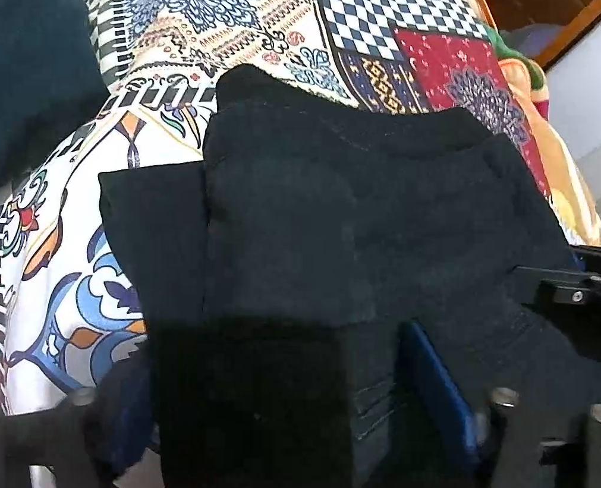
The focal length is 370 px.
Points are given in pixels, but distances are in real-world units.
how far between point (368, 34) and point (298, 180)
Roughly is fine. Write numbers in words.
twenty-four centimetres
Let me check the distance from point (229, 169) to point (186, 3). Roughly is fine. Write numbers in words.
fourteen centimetres
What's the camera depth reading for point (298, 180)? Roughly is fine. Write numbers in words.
thirteen centimetres
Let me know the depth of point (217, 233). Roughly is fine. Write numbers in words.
twelve centimetres
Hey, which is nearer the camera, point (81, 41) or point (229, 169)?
point (229, 169)
